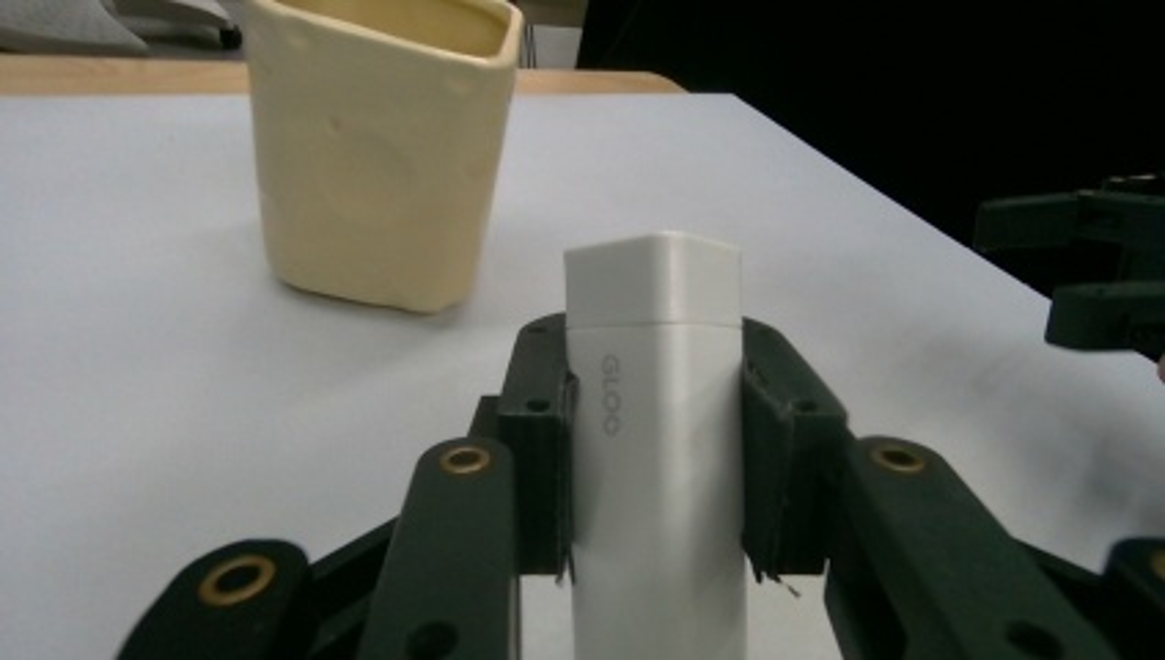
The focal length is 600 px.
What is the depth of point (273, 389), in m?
0.20
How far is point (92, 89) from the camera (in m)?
0.34
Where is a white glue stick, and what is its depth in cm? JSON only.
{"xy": [652, 284], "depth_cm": 8.4}
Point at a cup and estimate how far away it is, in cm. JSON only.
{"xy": [383, 75], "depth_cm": 17.9}
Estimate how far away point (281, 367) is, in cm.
21.3
